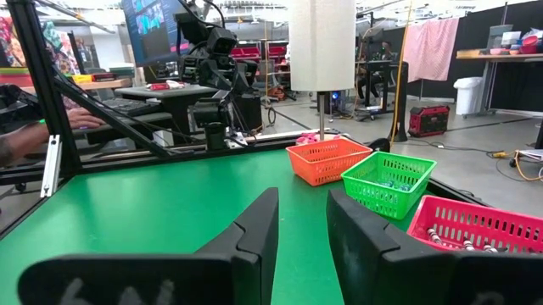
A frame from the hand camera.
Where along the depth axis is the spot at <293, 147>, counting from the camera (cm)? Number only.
67
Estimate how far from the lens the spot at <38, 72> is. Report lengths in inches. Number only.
24
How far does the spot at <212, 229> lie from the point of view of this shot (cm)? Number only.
46
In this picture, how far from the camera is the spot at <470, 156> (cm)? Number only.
276
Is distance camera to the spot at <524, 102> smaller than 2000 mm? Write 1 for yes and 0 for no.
0
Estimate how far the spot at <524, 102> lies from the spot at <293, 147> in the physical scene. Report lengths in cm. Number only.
490
